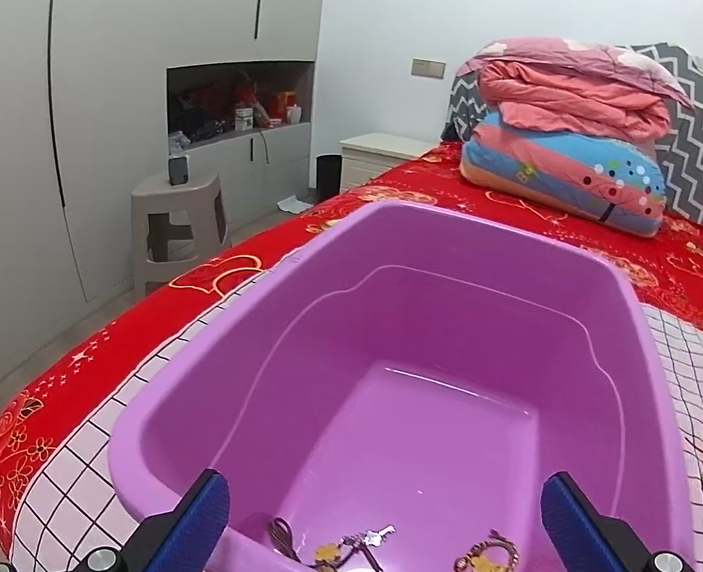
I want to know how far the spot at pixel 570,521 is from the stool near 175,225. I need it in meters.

I get 1.657 meters.

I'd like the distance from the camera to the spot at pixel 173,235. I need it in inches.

About 60.7 inches.

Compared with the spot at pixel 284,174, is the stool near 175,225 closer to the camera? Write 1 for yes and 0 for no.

1

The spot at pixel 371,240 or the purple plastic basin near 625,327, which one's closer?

The purple plastic basin near 625,327 is closer to the camera.

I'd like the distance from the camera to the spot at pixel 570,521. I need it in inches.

3.2 inches.

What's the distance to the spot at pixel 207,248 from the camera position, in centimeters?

That's 138.0 centimeters.

